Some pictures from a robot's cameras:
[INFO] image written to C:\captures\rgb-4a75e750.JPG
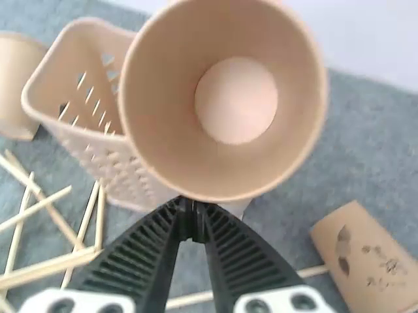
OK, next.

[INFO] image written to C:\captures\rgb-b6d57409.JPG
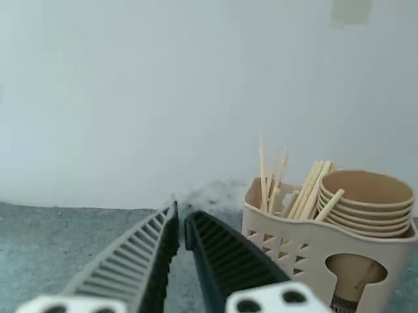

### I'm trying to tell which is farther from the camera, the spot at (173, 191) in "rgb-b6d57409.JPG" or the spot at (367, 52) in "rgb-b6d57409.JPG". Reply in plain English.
The spot at (173, 191) in "rgb-b6d57409.JPG" is further away.

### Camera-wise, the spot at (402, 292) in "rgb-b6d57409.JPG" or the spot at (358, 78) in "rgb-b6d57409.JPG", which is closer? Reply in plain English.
the spot at (402, 292) in "rgb-b6d57409.JPG"

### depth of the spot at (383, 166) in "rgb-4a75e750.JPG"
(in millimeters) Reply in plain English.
I'd say 329 mm.

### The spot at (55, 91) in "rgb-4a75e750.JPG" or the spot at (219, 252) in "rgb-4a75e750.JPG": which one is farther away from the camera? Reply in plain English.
That's the spot at (55, 91) in "rgb-4a75e750.JPG".

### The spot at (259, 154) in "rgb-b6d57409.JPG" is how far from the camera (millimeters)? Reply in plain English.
I'd estimate 499 mm.

